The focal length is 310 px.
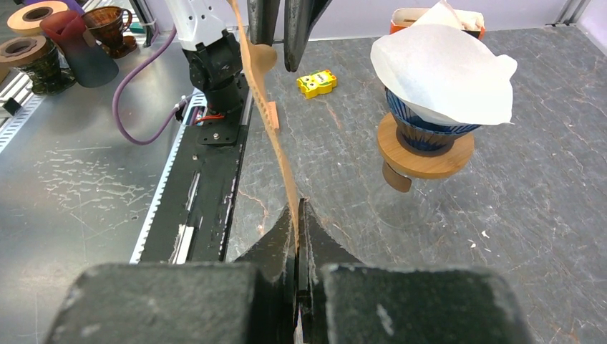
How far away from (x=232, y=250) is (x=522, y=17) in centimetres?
85.4

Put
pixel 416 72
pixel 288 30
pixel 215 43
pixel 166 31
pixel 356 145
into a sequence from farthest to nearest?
pixel 166 31 > pixel 356 145 > pixel 215 43 > pixel 416 72 > pixel 288 30

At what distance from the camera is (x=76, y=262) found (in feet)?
1.416

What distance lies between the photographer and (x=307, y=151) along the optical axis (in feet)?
1.719

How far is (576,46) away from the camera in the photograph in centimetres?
63.5

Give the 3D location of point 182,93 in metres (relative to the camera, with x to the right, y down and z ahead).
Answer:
(-0.251, -0.166, 0.646)

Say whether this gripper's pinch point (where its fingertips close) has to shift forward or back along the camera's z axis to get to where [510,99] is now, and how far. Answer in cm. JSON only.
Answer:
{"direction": "forward", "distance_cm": 7.3}

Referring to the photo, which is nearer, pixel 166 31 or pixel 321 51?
pixel 321 51

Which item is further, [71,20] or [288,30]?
[71,20]

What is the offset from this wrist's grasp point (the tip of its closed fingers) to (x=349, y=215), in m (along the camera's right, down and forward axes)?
(0.070, 0.044, 0.296)

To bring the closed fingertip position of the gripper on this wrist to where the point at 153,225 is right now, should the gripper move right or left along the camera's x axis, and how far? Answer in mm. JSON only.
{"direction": "left", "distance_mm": 219}

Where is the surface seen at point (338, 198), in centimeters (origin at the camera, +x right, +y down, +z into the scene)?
(5.4, 3.8, 46.5)

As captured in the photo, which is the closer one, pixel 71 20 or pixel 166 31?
pixel 71 20

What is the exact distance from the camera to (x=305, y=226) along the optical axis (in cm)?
10.8

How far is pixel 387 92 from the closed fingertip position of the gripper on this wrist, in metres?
0.186

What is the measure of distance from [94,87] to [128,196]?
351 mm

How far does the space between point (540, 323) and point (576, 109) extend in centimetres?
39.7

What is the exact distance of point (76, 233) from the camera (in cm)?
46.0

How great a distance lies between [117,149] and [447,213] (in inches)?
22.23

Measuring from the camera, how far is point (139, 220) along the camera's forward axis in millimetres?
466

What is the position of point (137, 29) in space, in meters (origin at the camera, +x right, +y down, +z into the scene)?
(-0.429, -0.373, 0.798)

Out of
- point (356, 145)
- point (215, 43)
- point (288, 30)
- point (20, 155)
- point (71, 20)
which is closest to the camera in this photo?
point (288, 30)

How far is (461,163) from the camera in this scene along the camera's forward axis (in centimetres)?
31.0

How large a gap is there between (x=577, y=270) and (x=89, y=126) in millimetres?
818

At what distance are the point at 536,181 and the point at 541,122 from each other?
0.133m

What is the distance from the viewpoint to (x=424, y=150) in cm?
31.8

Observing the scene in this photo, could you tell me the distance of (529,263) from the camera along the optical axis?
15.14 inches
